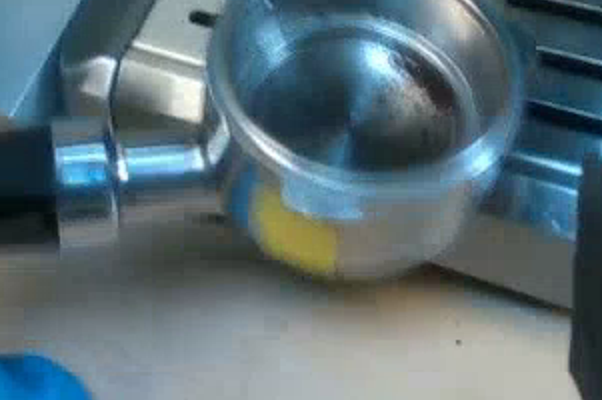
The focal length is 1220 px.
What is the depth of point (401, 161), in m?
0.24
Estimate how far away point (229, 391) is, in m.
0.33
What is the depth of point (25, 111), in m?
0.34
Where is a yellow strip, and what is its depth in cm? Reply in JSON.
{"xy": [301, 241], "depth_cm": 23.1}
